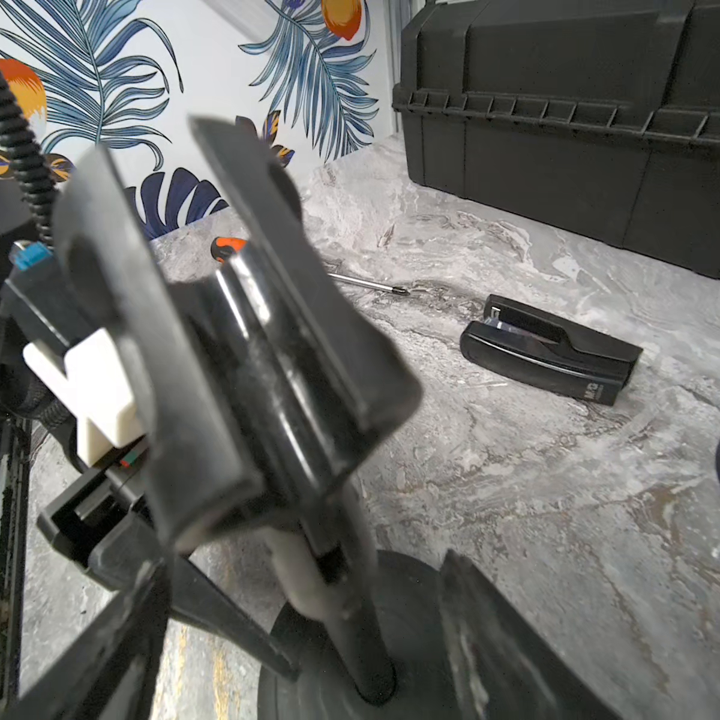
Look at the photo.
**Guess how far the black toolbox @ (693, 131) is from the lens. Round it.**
Estimated at 28 centimeters.

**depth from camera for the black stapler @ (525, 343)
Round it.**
Roughly 28 centimeters.

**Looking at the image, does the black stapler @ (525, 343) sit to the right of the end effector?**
yes

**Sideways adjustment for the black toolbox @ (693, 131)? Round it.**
For the black toolbox @ (693, 131): 26 centimeters right.

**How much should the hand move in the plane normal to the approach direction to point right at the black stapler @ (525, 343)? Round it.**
Move 15 centimeters right and 3 centimeters down.

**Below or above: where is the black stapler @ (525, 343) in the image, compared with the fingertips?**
The black stapler @ (525, 343) appears above the fingertips in the image.

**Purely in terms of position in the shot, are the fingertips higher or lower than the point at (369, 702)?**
The fingertips are higher in the shot.

